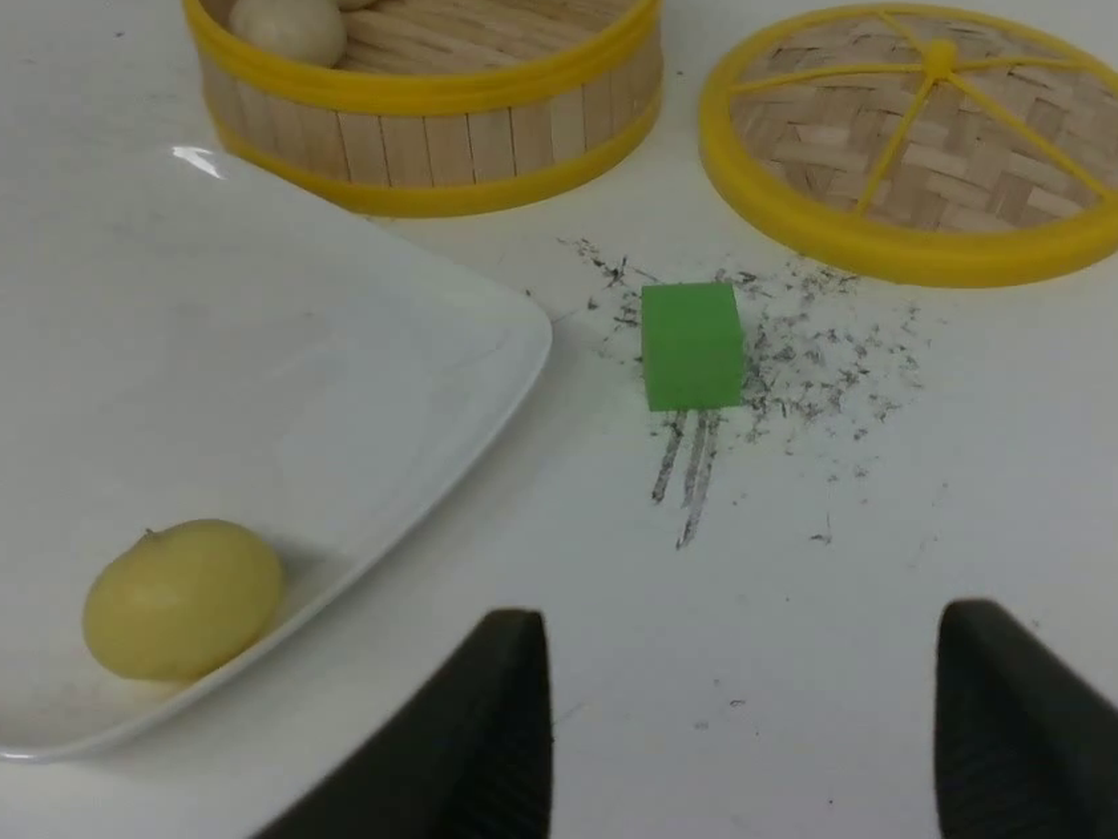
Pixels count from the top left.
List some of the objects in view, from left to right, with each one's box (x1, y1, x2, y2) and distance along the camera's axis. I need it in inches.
1. yellow potato toy: [82, 520, 283, 682]; 13.2 in
2. green block: [641, 283, 744, 411]; 17.1 in

